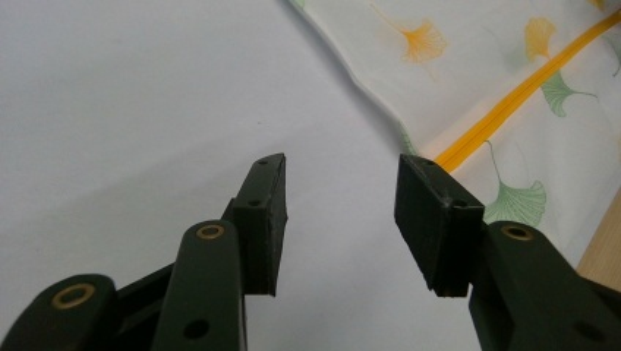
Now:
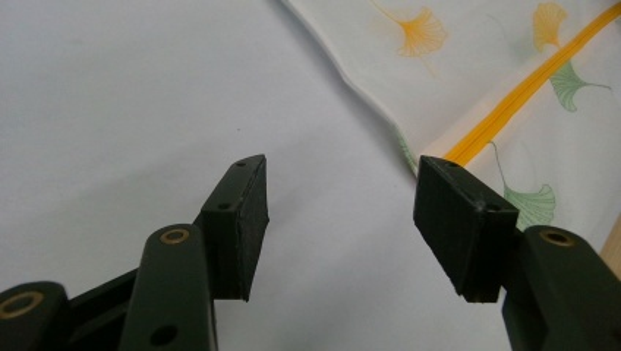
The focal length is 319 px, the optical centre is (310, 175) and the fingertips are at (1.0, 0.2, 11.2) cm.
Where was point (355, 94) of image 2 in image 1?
[364, 94]
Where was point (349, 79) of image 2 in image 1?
[358, 81]
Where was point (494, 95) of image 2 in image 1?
[489, 99]
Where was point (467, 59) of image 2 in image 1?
[465, 66]
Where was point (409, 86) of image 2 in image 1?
[412, 88]
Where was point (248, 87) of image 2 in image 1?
[267, 85]
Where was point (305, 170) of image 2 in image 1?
[318, 161]
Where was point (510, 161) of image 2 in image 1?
[504, 159]
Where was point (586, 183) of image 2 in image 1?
[575, 181]
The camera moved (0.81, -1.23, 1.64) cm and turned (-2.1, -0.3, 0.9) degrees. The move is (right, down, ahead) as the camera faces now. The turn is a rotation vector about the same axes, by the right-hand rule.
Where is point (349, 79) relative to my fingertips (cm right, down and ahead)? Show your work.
In image 1: (358, 81)
Lens distortion: small
Without the rotation = (358, 81) rotated by (2.1, 0.3, -0.9) degrees = (359, 67)
Parallax in y = 67 - 79 = -12 px
Pixels from centre = 67 - 175 = -108 px
Depth = (focal length × move down - pixels from centre × move ahead) / parallax = (319 × (-1.23) - (-108) × 1.64) / (-12) = (-392.37 - (-177.12)) / (-12) = -215.25 / (-12) = 17.9 cm
Right of the camera = (x - centre x) × depth / focal length = (349 - 310) × 17.9 / 319 = 2.2 cm
Down from the camera = (y - centre y) × depth / focal length = (79 - 175) × 17.9 / 319 = -5.4 cm
Offset = (right, down, depth) - fingertips = (2.2, -5.4, 17.9) - (1.0, 0.2, 11.2) = (1.2, -5.6, 6.7) cm
Between the fingers? no
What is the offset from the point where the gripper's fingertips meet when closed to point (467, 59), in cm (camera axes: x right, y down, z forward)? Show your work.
In image 1: (465, 66)
Lens distortion: small
Without the rotation = (465, 66) rotated by (2.1, 0.3, -0.9) degrees = (467, 50)
Parallax in y = 50 - 59 = -9 px, too small to triangulate
Depth ≈ 21.8 cm
Right of the camera ≈ 10.8 cm
Down from the camera ≈ -8.1 cm
Offset = (right, down, depth) - fingertips = (10.8, -8.1, 21.8) - (1.0, 0.2, 11.2) = (9.8, -8.3, 10.6) cm
Between the fingers? no
